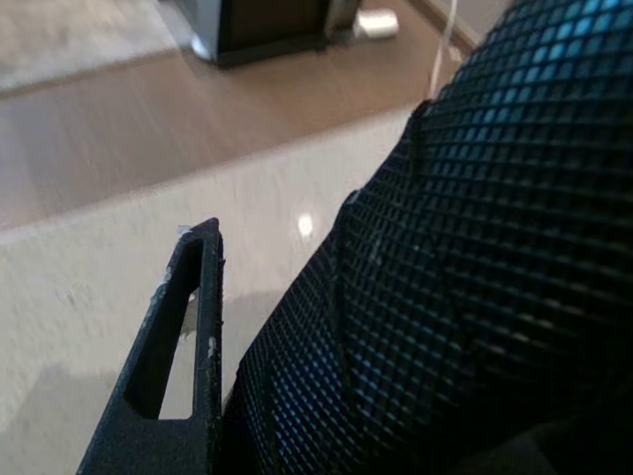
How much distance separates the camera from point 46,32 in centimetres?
166.3

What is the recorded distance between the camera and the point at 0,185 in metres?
1.35

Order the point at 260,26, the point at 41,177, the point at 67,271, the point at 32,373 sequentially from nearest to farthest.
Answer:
the point at 32,373
the point at 67,271
the point at 41,177
the point at 260,26

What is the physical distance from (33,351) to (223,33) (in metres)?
1.46

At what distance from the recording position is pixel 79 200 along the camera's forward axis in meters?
1.35

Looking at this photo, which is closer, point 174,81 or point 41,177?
point 41,177

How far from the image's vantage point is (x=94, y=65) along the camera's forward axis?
5.318ft

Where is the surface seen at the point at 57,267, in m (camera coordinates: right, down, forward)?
(-0.150, 0.017, 0.310)

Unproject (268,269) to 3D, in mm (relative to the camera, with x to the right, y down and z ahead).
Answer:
(-30, 19, 341)

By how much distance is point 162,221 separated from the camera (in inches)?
13.61

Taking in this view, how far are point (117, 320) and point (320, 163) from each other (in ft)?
0.58

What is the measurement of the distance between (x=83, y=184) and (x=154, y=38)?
587 millimetres

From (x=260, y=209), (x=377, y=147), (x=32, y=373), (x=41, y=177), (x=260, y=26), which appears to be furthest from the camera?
(x=260, y=26)

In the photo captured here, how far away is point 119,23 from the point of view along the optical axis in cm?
173.6

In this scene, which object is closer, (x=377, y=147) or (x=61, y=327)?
(x=61, y=327)

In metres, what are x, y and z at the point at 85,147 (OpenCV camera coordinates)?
(-0.619, -0.242, 1.455)

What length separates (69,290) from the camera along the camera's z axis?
30.2 cm

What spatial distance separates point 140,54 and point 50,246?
1.51m

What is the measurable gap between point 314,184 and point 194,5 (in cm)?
147.2

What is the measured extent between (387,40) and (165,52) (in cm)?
69.9

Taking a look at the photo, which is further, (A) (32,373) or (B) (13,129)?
(B) (13,129)

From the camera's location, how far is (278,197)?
0.37m

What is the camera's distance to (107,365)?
28.2 centimetres
